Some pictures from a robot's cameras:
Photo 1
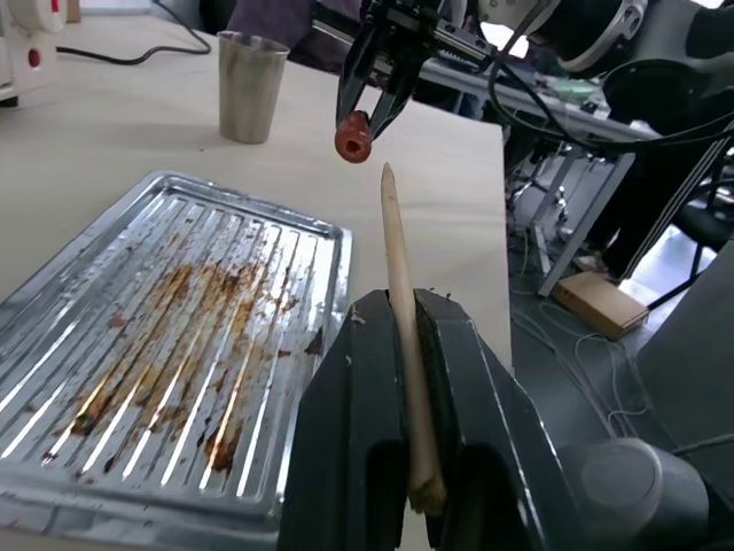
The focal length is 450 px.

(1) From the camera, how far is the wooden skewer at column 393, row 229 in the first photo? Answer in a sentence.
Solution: From where the picture was taken, the wooden skewer at column 393, row 229 in the first photo is about 13.8 cm away.
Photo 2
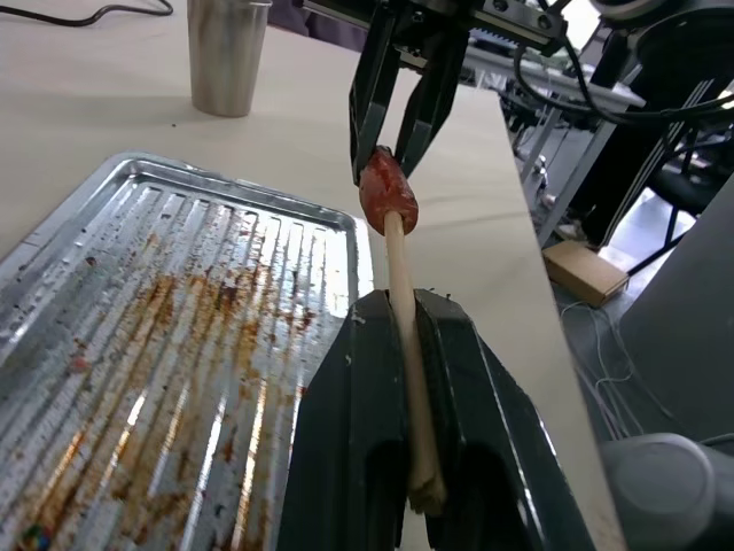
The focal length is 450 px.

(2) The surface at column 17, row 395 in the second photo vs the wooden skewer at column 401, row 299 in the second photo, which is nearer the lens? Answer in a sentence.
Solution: Depth-wise, of the surface at column 17, row 395 in the second photo and the wooden skewer at column 401, row 299 in the second photo, the nearer is the wooden skewer at column 401, row 299 in the second photo.
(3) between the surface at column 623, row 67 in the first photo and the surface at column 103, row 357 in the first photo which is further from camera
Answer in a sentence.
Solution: Measured from the camera, the farther of the surface at column 623, row 67 in the first photo and the surface at column 103, row 357 in the first photo is the surface at column 623, row 67 in the first photo.
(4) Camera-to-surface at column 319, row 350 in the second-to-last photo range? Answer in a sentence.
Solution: Seen from the camera, the surface at column 319, row 350 in the second-to-last photo lies at a depth of 23.9 cm.
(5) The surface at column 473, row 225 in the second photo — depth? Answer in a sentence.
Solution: As far as I can tell, the surface at column 473, row 225 in the second photo is 34.6 cm from the camera.
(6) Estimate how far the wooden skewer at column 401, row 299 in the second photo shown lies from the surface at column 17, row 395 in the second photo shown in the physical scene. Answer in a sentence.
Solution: The direct distance between the surface at column 17, row 395 in the second photo shown and the wooden skewer at column 401, row 299 in the second photo shown works out to 13.4 cm.
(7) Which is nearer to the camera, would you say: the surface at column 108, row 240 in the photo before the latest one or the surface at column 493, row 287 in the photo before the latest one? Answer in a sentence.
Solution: Depth-wise, of the surface at column 108, row 240 in the photo before the latest one and the surface at column 493, row 287 in the photo before the latest one, the nearer is the surface at column 108, row 240 in the photo before the latest one.
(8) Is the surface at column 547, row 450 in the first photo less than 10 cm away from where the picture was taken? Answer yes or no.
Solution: Yes.
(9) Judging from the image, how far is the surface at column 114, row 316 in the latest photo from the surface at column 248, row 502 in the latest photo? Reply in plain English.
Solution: Straight-line distance, the surface at column 114, row 316 in the latest photo to the surface at column 248, row 502 in the latest photo: 9.3 cm.
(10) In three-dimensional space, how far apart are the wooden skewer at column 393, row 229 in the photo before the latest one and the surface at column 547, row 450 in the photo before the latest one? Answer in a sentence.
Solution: The wooden skewer at column 393, row 229 in the photo before the latest one and the surface at column 547, row 450 in the photo before the latest one are 8.8 cm apart.
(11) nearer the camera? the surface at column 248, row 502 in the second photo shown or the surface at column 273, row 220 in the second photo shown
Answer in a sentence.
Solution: Between the surface at column 248, row 502 in the second photo shown and the surface at column 273, row 220 in the second photo shown, the lens is nearest to the surface at column 248, row 502 in the second photo shown.
